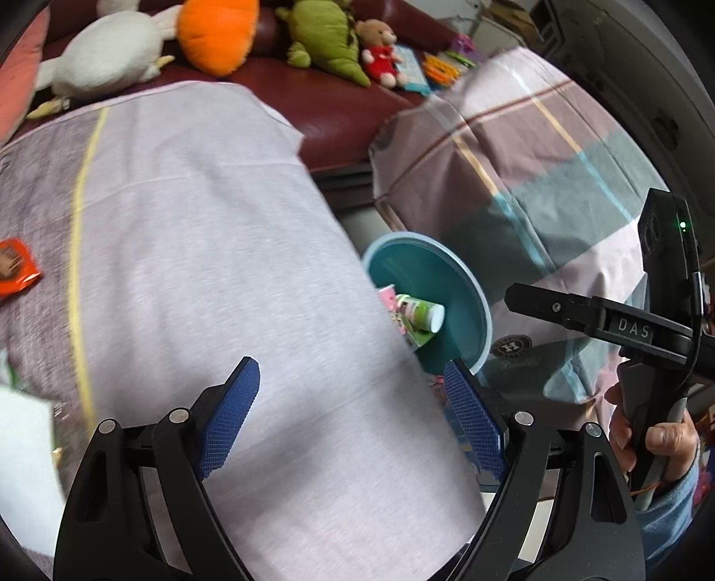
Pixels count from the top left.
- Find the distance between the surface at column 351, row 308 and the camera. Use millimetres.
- about 234 millimetres
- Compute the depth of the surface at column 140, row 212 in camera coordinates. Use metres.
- about 0.186 metres
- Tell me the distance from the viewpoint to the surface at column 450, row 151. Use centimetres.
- about 41.7 centimetres
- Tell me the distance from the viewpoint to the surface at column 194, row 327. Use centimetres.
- about 17.2 centimetres
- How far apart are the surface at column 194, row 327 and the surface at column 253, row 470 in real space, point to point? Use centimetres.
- about 10.7 centimetres
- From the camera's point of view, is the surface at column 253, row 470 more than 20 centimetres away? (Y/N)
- N
